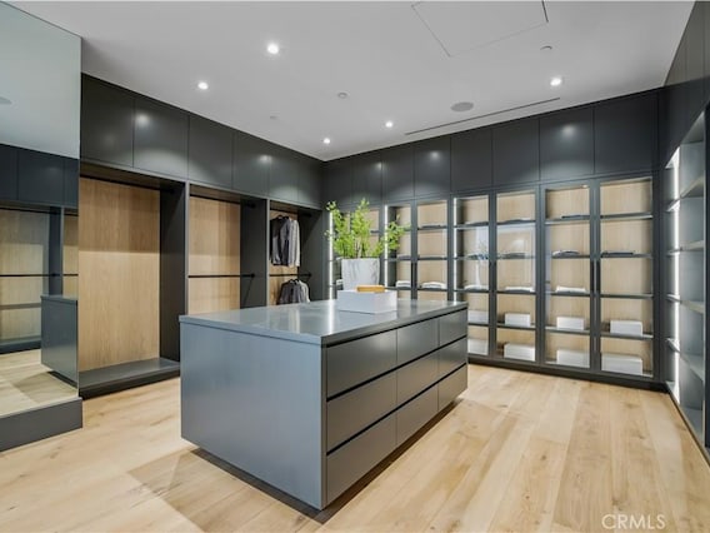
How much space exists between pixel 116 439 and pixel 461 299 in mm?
3765

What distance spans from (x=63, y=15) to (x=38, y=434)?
2.77 meters

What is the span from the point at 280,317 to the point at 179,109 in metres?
2.91

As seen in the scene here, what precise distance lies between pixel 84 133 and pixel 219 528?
10.5 feet

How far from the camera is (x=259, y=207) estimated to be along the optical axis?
16.5ft

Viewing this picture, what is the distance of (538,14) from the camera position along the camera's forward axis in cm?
254

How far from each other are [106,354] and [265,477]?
2960mm

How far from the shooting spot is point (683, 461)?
2.29 meters

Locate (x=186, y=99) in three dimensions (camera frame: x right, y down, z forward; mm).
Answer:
(-1665, -1649, 3731)

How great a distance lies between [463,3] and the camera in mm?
2426

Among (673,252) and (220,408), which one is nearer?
(220,408)

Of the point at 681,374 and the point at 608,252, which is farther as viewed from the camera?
the point at 608,252

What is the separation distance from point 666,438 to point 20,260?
452 centimetres

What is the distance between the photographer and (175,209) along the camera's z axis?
4.09 meters

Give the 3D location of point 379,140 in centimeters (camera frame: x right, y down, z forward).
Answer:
(32, -168, 509)

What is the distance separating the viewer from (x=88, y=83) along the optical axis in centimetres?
318

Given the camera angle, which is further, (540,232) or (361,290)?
(540,232)

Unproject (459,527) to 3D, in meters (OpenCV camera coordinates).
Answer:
(0.46, 1.15, 1.68)

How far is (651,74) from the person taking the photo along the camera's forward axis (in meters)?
3.33

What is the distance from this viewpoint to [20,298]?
251 cm

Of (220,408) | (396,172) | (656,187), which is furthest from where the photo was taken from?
(396,172)

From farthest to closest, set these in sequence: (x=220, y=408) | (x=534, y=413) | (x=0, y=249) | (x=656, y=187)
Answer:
1. (x=656, y=187)
2. (x=534, y=413)
3. (x=0, y=249)
4. (x=220, y=408)

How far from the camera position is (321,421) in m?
1.65
